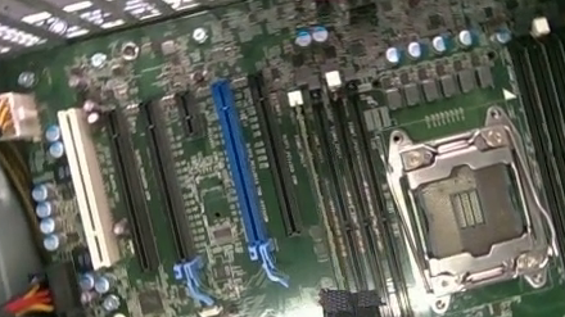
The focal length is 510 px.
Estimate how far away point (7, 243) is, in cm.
26.1
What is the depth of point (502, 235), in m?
0.281
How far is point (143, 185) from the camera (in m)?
0.284
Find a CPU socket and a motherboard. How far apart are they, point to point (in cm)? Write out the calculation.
CPU socket: at (471, 209), depth ≈ 28.1 cm
Motherboard: at (399, 139), depth ≈ 28.4 cm
Difference across the image ≈ 5.6 cm
Depth difference = 28.4 - 28.1 = 0.3 cm
Total distance = √(difference across the image² + depth difference²) = √(5.6² + 0.3²) = 5.6 cm
